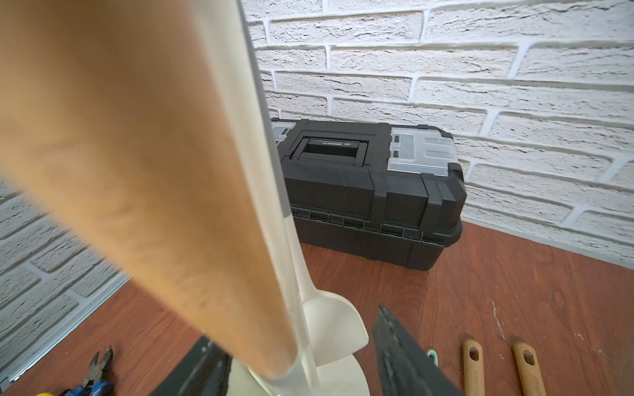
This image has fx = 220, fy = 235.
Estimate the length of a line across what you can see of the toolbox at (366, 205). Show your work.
True size ≈ 23.5 cm
Opposite edges: (364, 256), (370, 123)
Apparent size = √((370 − 364)² + (256 − 123)²) = 133 px
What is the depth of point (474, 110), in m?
0.361
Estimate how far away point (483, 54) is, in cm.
31.7
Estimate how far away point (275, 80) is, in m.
0.494
